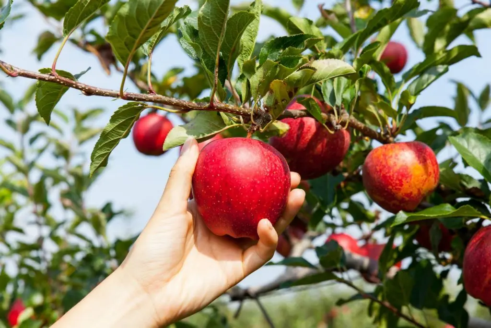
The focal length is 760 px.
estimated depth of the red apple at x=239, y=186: 61.0 cm
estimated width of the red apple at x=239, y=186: 7.9 cm
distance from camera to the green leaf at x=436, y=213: 64.7 cm
